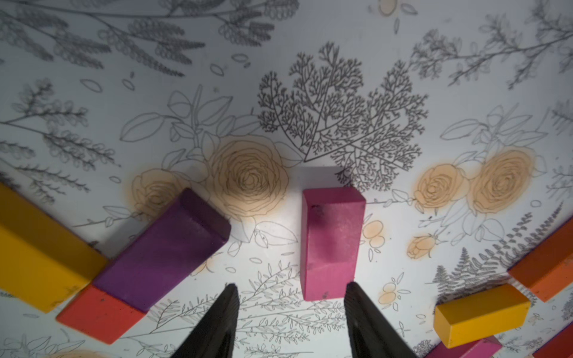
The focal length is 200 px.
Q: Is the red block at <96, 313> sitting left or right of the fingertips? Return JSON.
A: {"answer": "left"}
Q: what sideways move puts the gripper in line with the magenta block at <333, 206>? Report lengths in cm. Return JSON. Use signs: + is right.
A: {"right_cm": 2.0}
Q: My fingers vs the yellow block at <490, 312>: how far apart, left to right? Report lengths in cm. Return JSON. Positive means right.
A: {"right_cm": 14.3}
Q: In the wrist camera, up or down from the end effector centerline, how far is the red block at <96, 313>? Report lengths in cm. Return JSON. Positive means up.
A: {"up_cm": -1.4}
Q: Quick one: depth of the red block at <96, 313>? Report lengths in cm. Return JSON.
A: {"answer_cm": 10.1}
